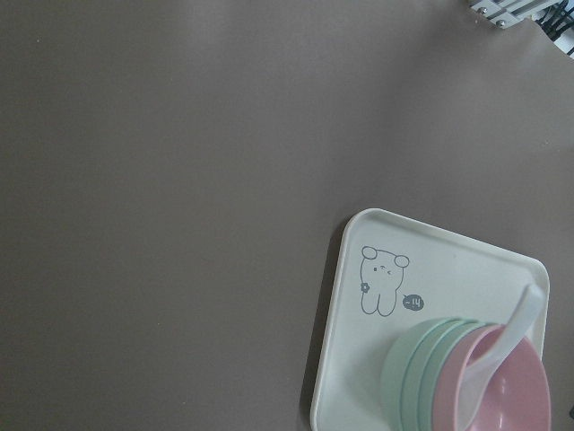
**Question:** I'm trying to figure out how much farther back the point at 360,176 is than the point at 517,335. Any idea, in cm? No need to be exact. Tell me briefly.
**Answer:** That's about 6 centimeters.

**Question:** What's the camera depth reading for the point at 336,306, in cm? No need to be exact. Tell me briefly.
**Answer:** Roughly 38 centimeters.

**Question:** Of the point at 558,126 and the point at 274,192, which has the smaller depth? Tell me briefly.
**Answer:** Looks like the point at 274,192.

**Question:** Seen from the camera, which is farther off, the point at 314,71 or the point at 571,60? Tell me briefly.
**Answer:** Farther: the point at 571,60

**Question:** Let me check the distance from the point at 274,192 to the point at 314,71. Give it in cm. No need to be exact. Tell me briefly.
**Answer:** roughly 12 centimeters

**Question:** How far does the point at 558,126 sit from the point at 571,60, in cm? No need to be exact. Tell me briefly.
**Answer:** Estimated: 10 centimeters.

